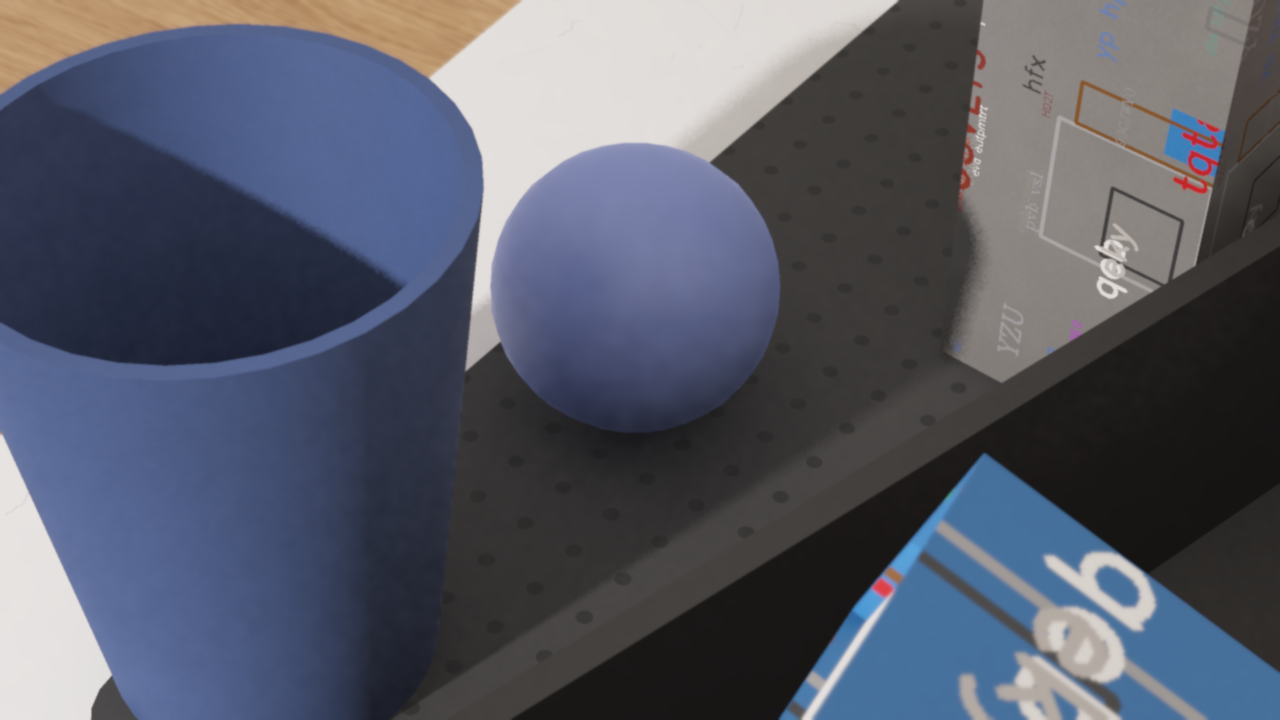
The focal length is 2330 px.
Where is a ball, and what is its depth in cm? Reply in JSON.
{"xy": [634, 287], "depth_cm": 42.9}
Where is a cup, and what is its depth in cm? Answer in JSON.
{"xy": [276, 461], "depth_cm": 34.4}
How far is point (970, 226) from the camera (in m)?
0.459
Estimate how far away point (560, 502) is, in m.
0.454
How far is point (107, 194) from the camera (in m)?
0.395
